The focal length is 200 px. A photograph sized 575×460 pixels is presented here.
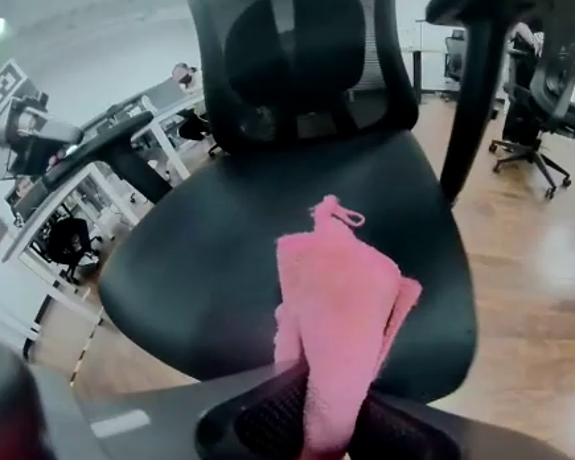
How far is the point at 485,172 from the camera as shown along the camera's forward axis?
34.59 inches

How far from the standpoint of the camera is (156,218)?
0.343 m

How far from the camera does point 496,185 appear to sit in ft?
2.558

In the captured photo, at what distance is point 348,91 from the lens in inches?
14.55

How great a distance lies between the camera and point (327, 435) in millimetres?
59

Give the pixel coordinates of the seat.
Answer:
(202, 263)

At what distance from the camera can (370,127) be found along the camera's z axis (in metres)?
0.409

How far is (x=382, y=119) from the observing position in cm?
38.1

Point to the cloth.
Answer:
(336, 317)

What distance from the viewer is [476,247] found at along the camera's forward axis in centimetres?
60.6
